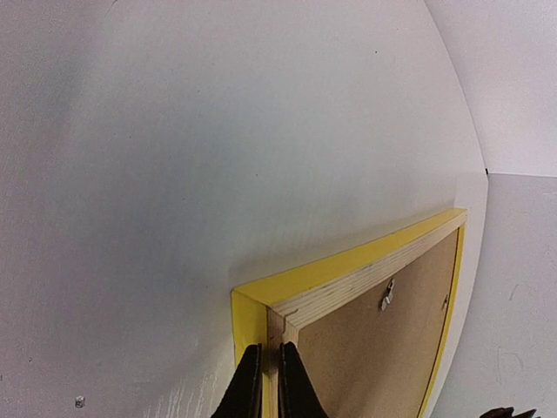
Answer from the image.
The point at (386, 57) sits 17.6 centimeters from the camera.
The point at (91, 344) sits 6.9 centimeters from the camera.
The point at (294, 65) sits 11.6 centimeters from the camera.
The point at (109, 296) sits 7.3 centimeters from the camera.
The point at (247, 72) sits 10.0 centimeters from the camera.
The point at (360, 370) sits 16.6 centimeters from the camera.
